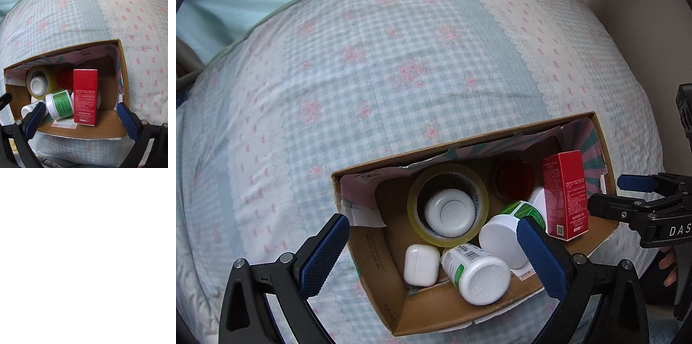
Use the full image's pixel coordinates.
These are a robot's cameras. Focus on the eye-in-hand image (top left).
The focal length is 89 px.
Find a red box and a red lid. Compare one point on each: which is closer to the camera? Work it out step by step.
Red box: at (85, 95), depth: about 14.9 cm
Red lid: at (65, 79), depth: about 20.6 cm
Comparison: 14.9 < 20.6
Closer to the camera: red box
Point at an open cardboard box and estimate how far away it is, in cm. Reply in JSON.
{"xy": [125, 80], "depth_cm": 11.6}
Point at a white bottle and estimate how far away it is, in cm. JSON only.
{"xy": [38, 85], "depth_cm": 22.4}
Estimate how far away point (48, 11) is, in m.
0.243
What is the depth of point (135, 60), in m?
0.187
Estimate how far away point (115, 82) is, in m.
0.205
